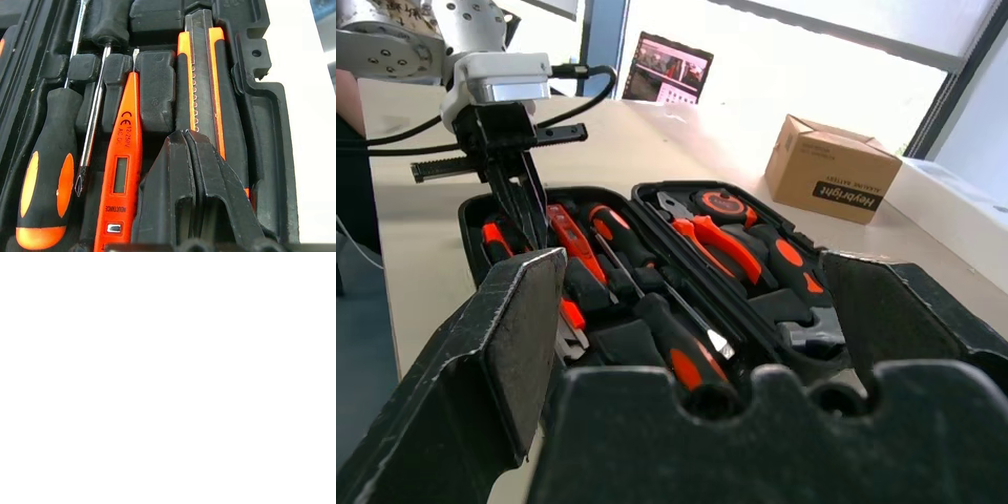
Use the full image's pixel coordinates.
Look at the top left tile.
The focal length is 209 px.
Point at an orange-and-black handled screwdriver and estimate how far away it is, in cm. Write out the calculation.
Location: (45, 183)
Opposite edges: (29, 161), (74, 167)
Size in the image = √((74 − 29)² + (167 − 161)²) = 45 px
Physical size ≈ 2.2 cm
Depth = focal length × physical size ÷ size in the image = 209 × 2.2 ÷ 45 = 10.2 cm
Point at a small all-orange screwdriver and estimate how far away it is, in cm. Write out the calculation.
Location: (123, 173)
Opposite edges: (106, 158), (141, 162)
Size in the image = √((141 − 106)² + (162 − 158)²) = 35 px
Physical size ≈ 1.7 cm
Depth = focal length × physical size ÷ size in the image = 209 × 1.7 ÷ 35 = 10.2 cm
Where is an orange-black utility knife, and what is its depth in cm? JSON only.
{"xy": [202, 78], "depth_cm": 11.6}
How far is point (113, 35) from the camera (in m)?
0.13
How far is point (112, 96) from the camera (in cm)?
11.9
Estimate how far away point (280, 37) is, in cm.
14.3
